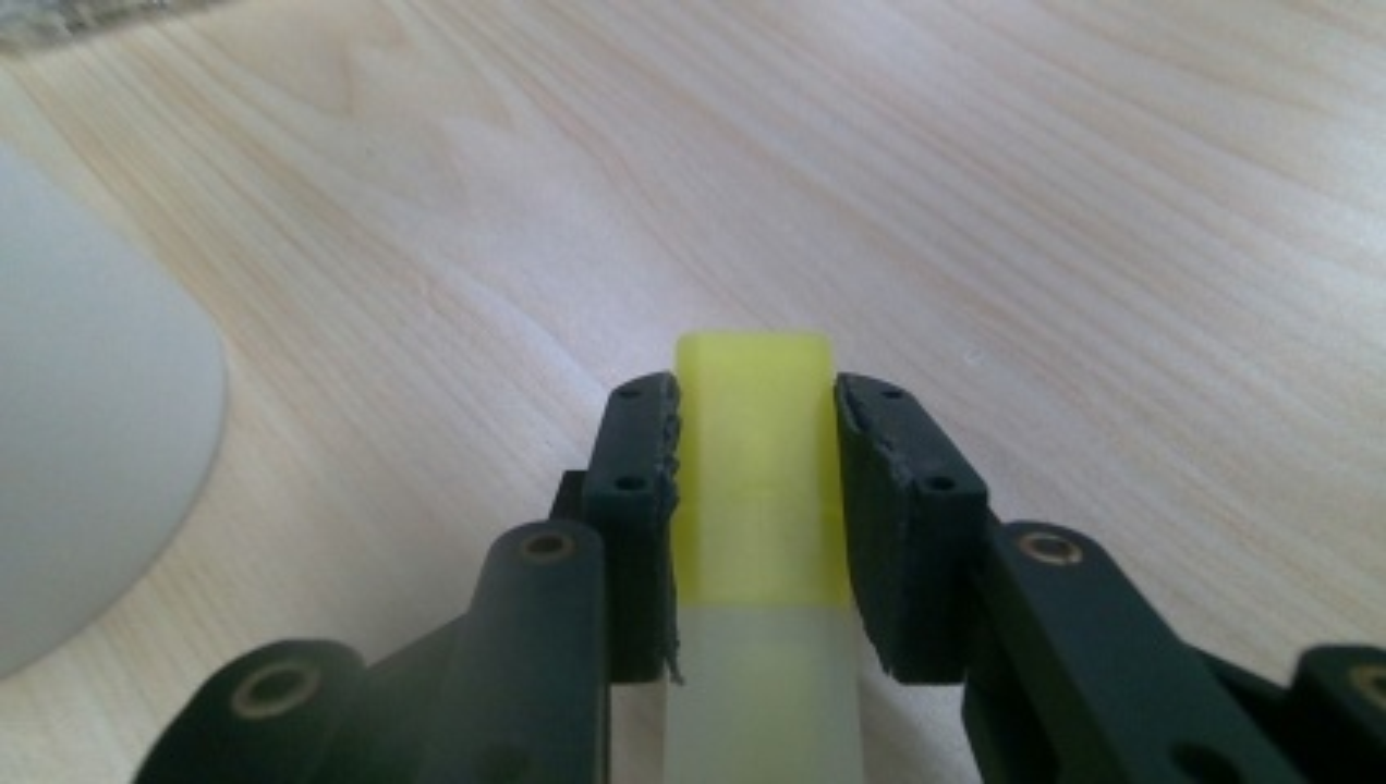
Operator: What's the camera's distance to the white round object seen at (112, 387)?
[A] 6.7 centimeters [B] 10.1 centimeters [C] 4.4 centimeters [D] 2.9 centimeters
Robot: B
